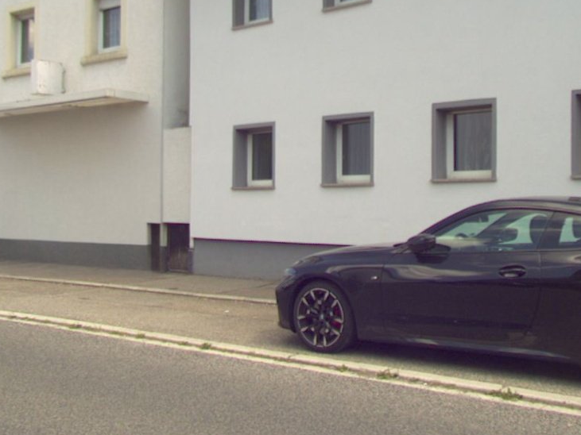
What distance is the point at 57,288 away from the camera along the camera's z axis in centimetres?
1331

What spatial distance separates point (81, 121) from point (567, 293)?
11844 millimetres

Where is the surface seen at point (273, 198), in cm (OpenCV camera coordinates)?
(-28, -31, 1250)

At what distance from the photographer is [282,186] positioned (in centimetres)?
1236

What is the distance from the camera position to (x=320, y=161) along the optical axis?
468 inches

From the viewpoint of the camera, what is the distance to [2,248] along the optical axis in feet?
57.9

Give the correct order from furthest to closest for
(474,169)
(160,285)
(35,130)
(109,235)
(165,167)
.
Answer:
(35,130), (109,235), (165,167), (160,285), (474,169)

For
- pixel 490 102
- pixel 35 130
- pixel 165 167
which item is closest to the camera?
pixel 490 102

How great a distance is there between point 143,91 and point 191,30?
1.57m

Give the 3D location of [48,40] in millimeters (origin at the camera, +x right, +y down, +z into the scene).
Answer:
(-5060, -3604, 16375)

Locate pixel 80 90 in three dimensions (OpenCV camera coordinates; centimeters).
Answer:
(-419, -249, 1568)

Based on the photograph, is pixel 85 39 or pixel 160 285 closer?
pixel 160 285

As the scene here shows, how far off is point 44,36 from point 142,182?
4.37 meters

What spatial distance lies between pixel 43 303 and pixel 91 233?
4.40 m

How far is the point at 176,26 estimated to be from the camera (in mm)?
14497

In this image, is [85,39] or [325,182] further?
[85,39]

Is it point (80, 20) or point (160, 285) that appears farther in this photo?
point (80, 20)

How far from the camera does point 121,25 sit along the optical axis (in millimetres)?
14939

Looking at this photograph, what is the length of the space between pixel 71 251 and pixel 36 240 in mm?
1662

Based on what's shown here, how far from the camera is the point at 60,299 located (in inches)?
467

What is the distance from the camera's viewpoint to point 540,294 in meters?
5.93

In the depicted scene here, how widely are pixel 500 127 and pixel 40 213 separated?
10431 millimetres

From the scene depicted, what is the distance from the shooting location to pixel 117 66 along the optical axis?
1500cm
